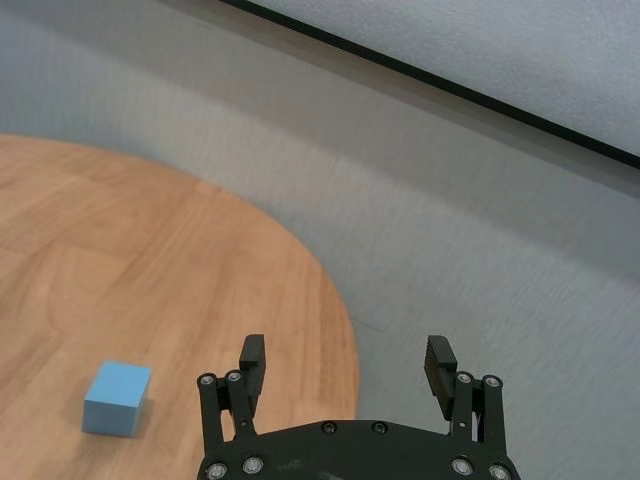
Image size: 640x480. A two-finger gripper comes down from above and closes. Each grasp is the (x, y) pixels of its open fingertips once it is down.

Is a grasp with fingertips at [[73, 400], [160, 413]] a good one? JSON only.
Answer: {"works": true}

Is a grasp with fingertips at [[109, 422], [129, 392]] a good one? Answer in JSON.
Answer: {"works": false, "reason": "too_narrow"}

